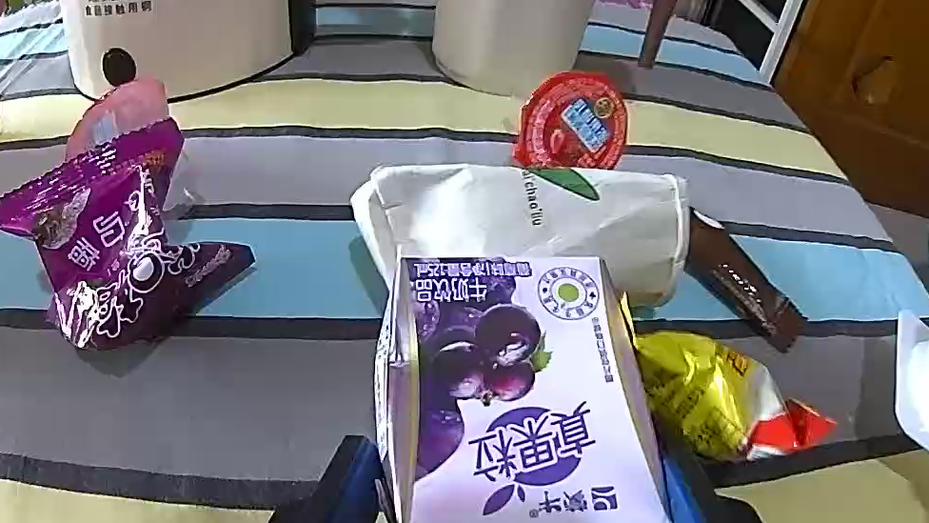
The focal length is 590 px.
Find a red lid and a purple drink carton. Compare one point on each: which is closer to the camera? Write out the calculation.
Red lid: pixel (573, 124), depth ≈ 21.3 cm
Purple drink carton: pixel (515, 437), depth ≈ 10.7 cm
Depths: 10.7 < 21.3
Answer: purple drink carton
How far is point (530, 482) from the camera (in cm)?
10.1
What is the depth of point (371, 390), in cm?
15.2
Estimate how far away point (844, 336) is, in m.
0.20
